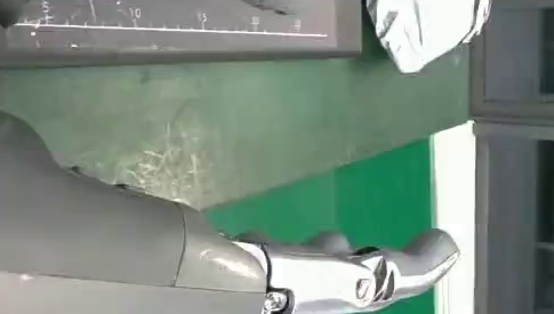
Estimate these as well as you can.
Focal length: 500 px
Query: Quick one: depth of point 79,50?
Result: Approximately 0.275 metres.
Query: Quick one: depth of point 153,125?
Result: Approximately 0.351 metres.
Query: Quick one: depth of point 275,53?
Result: Approximately 0.387 metres.
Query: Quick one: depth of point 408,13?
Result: Approximately 0.492 metres.
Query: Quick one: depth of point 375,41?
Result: Approximately 0.549 metres.
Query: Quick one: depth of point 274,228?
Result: Approximately 0.500 metres.
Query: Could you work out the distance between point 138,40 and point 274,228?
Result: The distance is about 0.259 metres.
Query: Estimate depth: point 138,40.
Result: I'd estimate 0.299 metres.
